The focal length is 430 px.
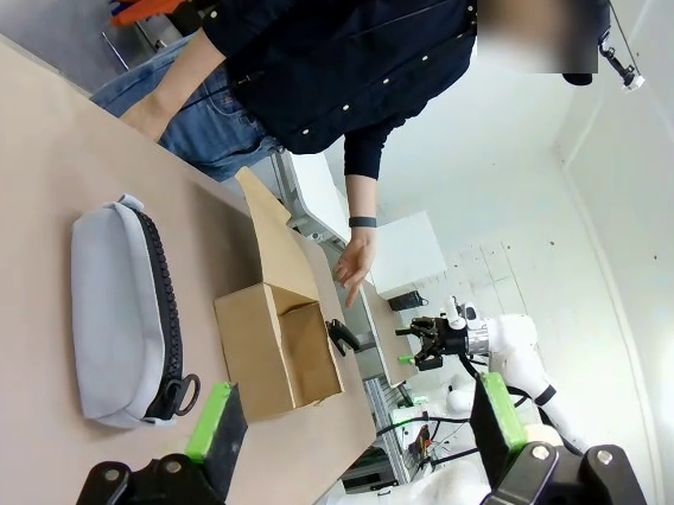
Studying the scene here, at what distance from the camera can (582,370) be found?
298.8 cm

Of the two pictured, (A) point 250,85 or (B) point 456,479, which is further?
(B) point 456,479

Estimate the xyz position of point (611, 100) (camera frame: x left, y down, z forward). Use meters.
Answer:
(-1.727, -0.956, 2.199)

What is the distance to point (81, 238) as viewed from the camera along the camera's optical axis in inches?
14.17

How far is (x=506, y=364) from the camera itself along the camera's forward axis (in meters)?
0.906

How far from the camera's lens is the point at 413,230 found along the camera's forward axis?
238.8 centimetres

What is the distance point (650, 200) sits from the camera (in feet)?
7.110

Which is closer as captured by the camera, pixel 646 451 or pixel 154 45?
pixel 154 45

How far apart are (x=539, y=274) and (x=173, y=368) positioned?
11.055ft

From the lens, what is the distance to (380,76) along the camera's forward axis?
68.1 centimetres

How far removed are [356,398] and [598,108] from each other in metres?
2.525

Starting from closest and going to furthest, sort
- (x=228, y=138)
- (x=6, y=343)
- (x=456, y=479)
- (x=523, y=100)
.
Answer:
(x=6, y=343) < (x=228, y=138) < (x=456, y=479) < (x=523, y=100)

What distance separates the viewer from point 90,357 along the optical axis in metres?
0.325

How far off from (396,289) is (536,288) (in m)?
1.474

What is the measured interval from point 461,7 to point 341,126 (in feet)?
1.034

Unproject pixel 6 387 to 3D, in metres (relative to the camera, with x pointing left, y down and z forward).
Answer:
(0.253, 0.103, 0.249)

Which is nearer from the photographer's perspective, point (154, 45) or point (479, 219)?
point (154, 45)

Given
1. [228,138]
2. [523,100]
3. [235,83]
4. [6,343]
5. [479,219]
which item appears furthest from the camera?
[479,219]

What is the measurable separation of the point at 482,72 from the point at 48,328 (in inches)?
100.09

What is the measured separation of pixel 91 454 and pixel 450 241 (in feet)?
10.915

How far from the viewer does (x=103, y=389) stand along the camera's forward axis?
312 millimetres

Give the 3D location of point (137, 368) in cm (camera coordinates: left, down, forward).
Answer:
(16.5, 9.5, 32.0)

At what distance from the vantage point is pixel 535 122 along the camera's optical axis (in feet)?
9.510
